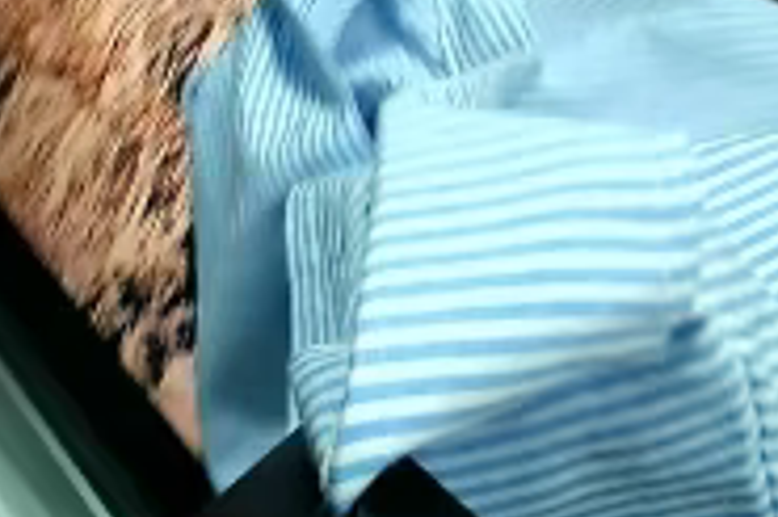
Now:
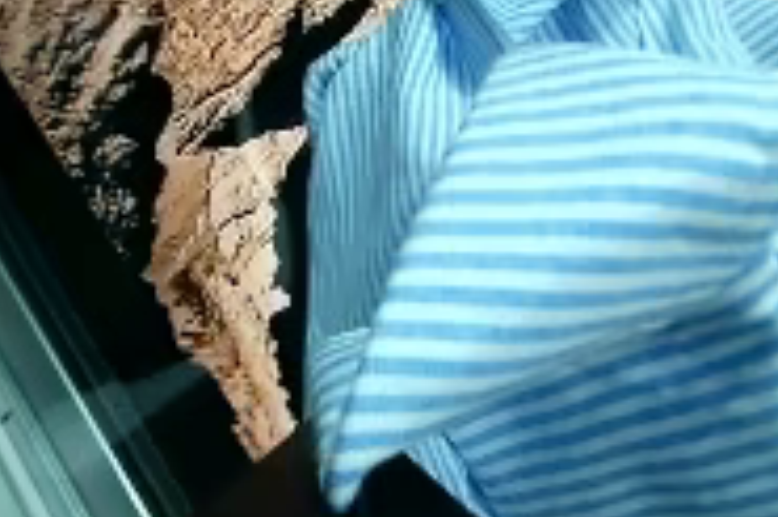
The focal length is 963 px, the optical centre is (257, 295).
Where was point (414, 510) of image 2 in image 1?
on the gripper
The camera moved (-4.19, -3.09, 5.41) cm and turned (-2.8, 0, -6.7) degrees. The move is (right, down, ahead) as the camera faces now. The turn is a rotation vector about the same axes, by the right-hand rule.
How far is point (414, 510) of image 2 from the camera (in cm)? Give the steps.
Match in image 1: it moves with the camera, so can't triangulate
Depth ~ 12.4 cm
